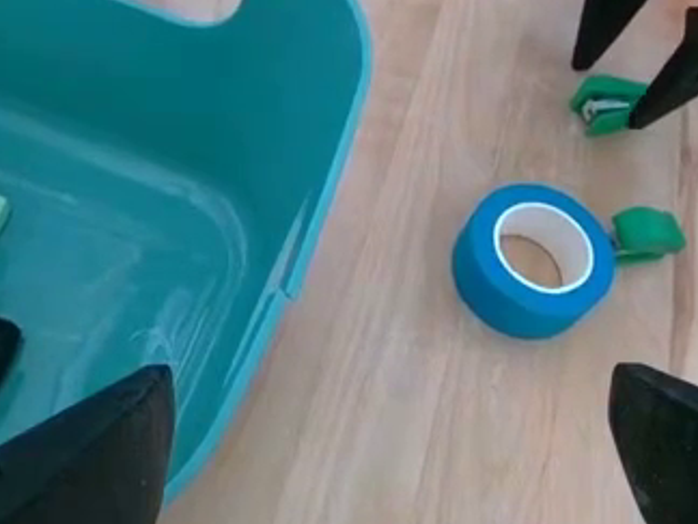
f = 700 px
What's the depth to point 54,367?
24.1 centimeters
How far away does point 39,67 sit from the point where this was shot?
26.3 centimeters
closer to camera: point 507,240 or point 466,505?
point 466,505
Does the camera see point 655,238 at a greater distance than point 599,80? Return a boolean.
false
